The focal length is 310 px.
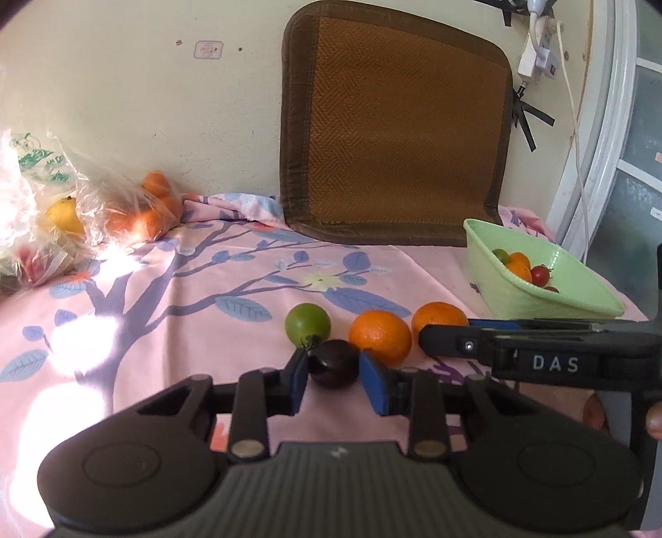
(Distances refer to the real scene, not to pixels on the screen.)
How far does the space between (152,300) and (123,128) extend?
24.7 cm

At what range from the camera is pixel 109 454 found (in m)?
0.04

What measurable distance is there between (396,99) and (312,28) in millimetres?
147

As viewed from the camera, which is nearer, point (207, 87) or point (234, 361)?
point (234, 361)

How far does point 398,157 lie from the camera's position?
39.9cm

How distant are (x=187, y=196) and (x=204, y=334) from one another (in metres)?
0.24

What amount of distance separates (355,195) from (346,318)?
0.24 meters

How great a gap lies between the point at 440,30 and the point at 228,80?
0.973 ft

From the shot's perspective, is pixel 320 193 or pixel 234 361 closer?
pixel 234 361

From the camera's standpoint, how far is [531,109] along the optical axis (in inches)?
17.03

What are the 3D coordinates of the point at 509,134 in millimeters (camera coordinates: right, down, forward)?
(296, -260, 430)

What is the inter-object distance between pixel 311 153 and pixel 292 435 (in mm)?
334

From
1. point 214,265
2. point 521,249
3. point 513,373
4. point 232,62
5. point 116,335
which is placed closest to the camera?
point 513,373

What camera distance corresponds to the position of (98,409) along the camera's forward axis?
11.5 cm

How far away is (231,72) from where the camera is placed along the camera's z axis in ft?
0.93

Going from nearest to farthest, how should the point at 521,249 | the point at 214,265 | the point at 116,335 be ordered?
the point at 116,335 → the point at 214,265 → the point at 521,249

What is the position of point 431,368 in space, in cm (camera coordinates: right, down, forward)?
(6.1, 5.5, 19.0)

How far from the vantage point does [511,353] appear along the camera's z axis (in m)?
0.13

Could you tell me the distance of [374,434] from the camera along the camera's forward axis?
0.471 ft

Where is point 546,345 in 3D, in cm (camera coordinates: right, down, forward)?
(9.1, 2.7, 11.2)

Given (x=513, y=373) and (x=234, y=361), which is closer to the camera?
(x=513, y=373)

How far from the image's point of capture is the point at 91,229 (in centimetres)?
20.7

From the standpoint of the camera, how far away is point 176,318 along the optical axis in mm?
184
